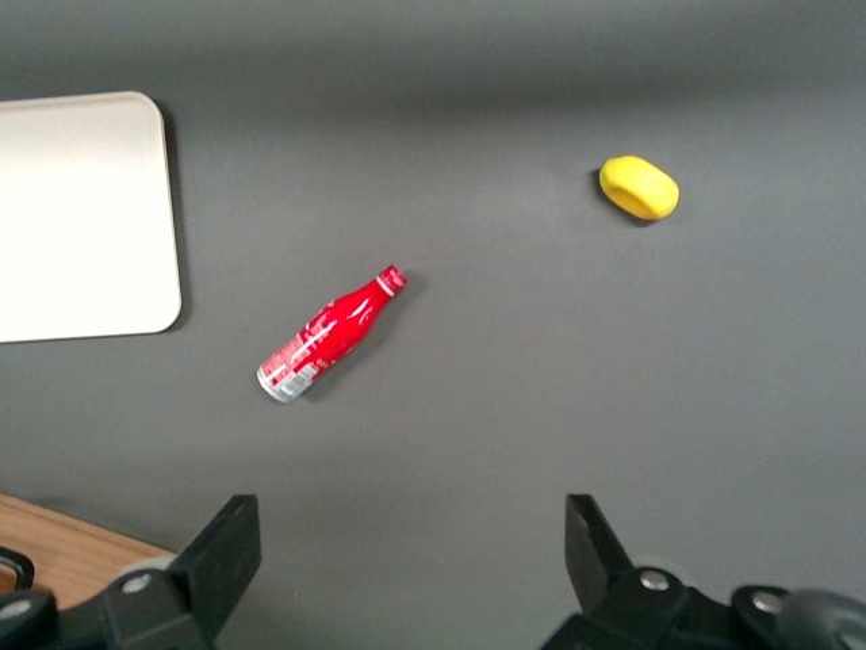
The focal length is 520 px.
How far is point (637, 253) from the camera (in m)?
0.58
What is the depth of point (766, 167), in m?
0.57
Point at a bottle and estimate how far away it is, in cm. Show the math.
Pixel: (338, 328)
Endpoints: (267, 392), (399, 272)
Apparent span = √((399 - 267)² + (392 - 272)²) = 178 px
Physical span ≈ 18.7 cm
Distance from the camera = focal length · physical span / apparent span = 520 · 18.7 / 178 = 54.6 cm
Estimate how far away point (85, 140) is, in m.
0.59
